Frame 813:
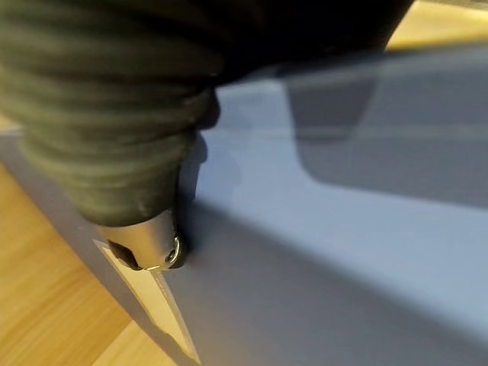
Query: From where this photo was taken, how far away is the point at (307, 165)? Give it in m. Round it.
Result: 0.06
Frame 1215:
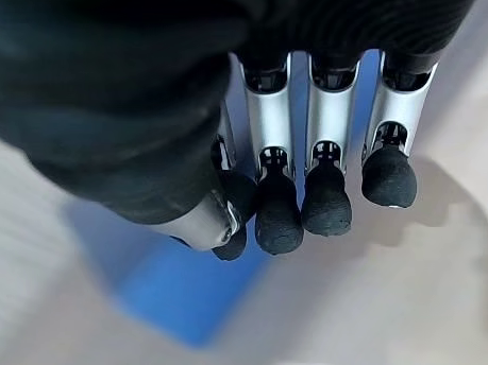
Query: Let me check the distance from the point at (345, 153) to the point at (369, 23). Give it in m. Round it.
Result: 0.06
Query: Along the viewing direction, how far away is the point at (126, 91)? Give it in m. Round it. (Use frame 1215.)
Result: 0.05
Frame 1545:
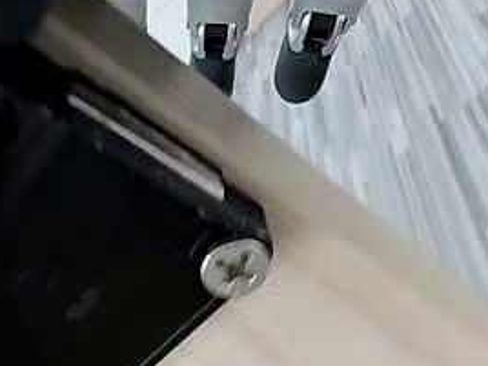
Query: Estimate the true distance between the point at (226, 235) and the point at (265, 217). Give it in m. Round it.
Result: 0.01
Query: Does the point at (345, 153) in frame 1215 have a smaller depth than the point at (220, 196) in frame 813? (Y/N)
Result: N
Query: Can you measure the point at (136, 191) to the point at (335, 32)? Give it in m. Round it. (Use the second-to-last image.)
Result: 0.06
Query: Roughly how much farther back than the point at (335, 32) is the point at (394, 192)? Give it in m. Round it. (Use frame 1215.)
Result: 0.03
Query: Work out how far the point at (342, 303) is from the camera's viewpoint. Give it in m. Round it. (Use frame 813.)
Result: 0.08
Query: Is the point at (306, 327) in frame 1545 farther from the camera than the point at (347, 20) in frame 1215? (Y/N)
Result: Y
